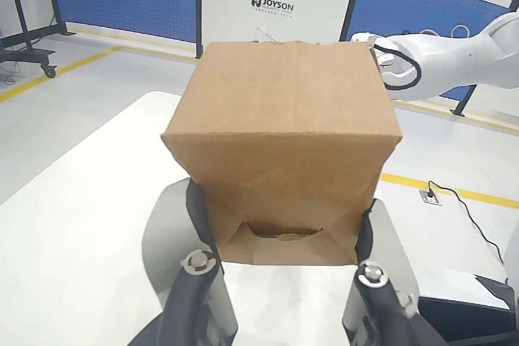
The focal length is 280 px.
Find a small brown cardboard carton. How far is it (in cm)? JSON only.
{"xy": [287, 133], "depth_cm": 8.6}
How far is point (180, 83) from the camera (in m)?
2.404
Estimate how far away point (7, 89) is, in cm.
182.7
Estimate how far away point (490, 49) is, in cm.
41.4
